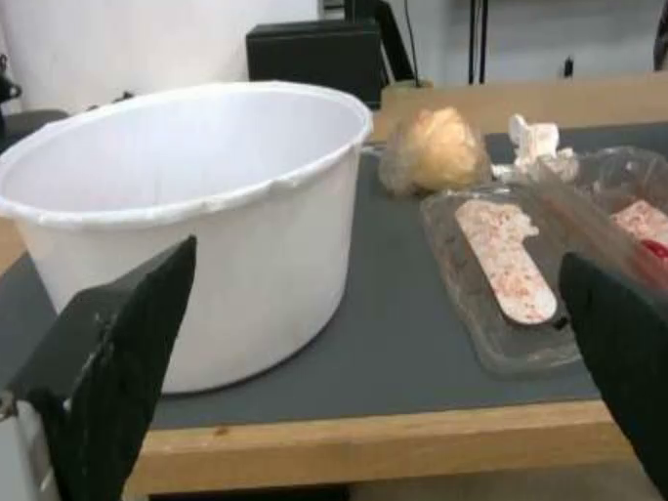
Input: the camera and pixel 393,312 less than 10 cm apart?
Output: No
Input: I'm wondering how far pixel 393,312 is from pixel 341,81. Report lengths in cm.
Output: ~46.7 cm
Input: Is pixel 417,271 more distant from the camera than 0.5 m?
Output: No
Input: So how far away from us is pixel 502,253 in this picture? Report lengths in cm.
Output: ~33.6 cm
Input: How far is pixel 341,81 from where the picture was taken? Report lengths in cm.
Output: ~72.6 cm
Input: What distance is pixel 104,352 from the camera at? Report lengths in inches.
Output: ~3.2 in
